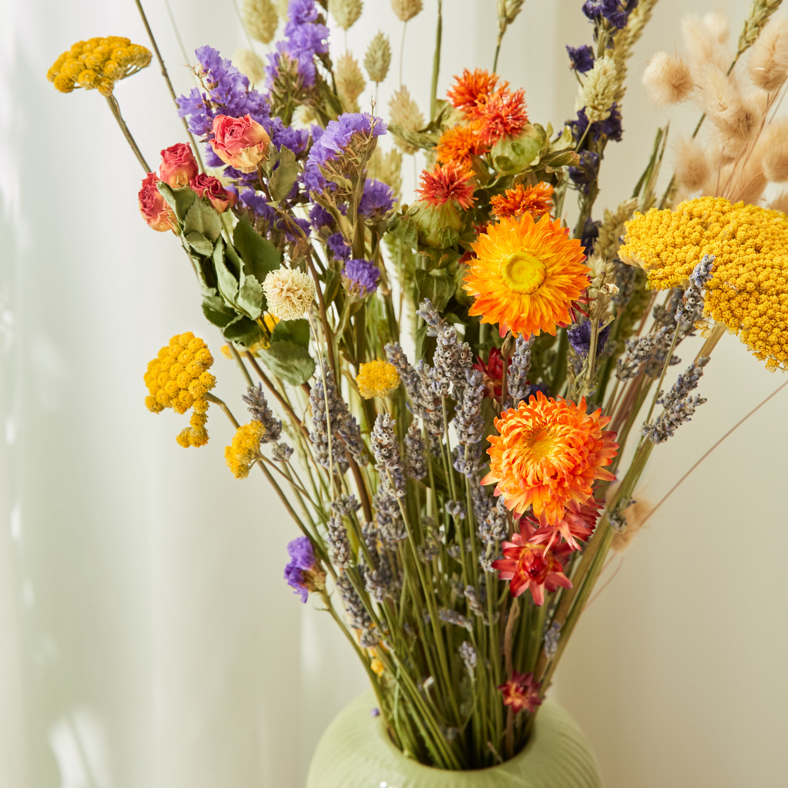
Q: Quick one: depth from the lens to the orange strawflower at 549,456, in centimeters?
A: Approximately 45.6 cm
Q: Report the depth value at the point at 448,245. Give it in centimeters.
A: Approximately 52.8 cm
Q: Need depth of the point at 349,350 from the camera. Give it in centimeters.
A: Approximately 57.3 cm
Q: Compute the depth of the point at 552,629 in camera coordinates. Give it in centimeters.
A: Approximately 59.5 cm
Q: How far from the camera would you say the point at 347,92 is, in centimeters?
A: Approximately 61.9 cm
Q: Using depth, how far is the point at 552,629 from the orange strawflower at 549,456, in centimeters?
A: Approximately 17.3 cm
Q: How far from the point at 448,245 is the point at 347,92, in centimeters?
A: Approximately 14.4 cm
